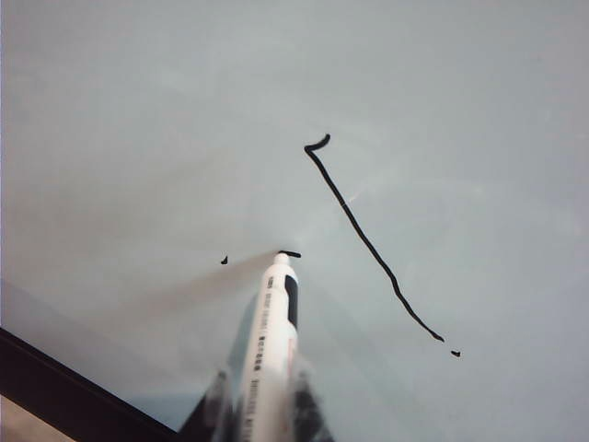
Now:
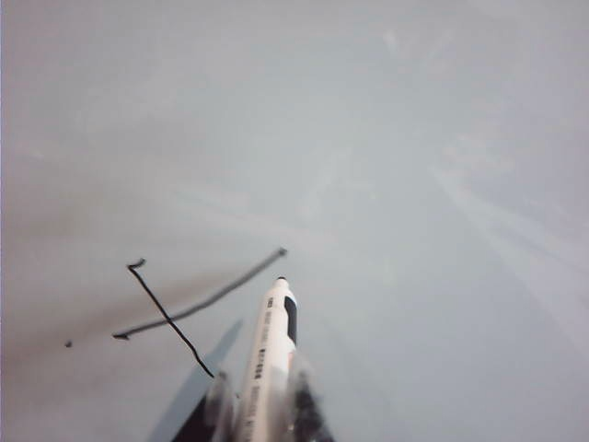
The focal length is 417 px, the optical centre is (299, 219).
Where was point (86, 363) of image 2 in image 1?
[245, 284]
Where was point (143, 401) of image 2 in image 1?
[313, 338]
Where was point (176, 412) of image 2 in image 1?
[356, 356]
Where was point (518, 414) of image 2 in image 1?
out of view
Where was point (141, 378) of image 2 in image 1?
[313, 307]
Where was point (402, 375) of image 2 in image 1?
out of view
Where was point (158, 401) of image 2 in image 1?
[334, 339]
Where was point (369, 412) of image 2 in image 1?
out of view
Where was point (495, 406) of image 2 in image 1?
out of view
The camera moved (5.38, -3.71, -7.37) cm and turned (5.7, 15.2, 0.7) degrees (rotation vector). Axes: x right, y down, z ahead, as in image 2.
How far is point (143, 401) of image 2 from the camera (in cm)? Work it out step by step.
Match in image 1: (313, 338)
Lens distortion: small
Without the rotation = (313, 338) rotated by (-5.7, -15.2, -0.7) degrees = (201, 389)
Disparity in x = 201 - 143 = 58 px
Pixels from centre = 201 - 299 = -98 px
Depth = (focal length × move right - pixels from centre × move ahead) / disparity = (417 × 5.38 - (-98) × (-7.37)) / 58 = (2243.46 - 722.26) / 58 = 1521.2 / 58 = 26.2 cm
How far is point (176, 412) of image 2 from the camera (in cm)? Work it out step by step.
Match in image 1: (356, 356)
Lens distortion: small
Without the rotation = (356, 356) rotated by (-5.7, -15.2, -0.7) degrees = (247, 404)
Disparity in x = 247 - 176 = 71 px
Pixels from centre = 247 - 299 = -52 px
Depth = (focal length × move right - pixels from centre × move ahead) / disparity = (417 × 5.38 - (-52) × (-7.37)) / 71 = (2243.46 - 383.24) / 71 = 1860.22 / 71 = 26.2 cm
